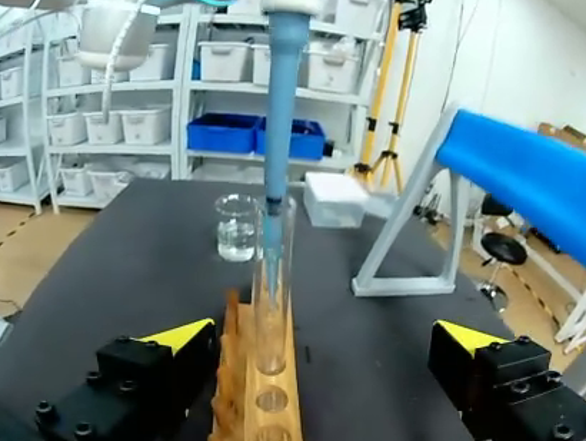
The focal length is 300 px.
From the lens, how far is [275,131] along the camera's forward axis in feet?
0.400

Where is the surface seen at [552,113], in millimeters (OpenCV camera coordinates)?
(2820, -1196, 2248)

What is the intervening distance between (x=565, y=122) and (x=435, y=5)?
2.143m

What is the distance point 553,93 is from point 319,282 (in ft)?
11.737

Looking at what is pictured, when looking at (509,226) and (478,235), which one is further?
(478,235)

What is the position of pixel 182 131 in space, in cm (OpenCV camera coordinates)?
(-70.0, -54.9, 173.7)

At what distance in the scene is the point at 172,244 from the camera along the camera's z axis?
470mm

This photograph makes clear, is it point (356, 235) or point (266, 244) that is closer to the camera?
point (266, 244)

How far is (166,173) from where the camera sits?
1956 mm

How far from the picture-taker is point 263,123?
6.852 ft

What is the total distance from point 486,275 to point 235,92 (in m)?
2.309

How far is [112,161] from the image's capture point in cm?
203.1

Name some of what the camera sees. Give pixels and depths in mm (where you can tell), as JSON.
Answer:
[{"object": "beaker", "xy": [237, 228]}, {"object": "white box", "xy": [336, 198], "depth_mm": 551}, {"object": "rack", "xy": [260, 435], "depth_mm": 147}]

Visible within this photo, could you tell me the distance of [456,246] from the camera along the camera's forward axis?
38.1 cm

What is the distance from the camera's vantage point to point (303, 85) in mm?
1714

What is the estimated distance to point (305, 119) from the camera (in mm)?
2287

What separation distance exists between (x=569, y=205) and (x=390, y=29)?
1693 mm

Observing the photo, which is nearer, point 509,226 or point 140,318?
point 140,318
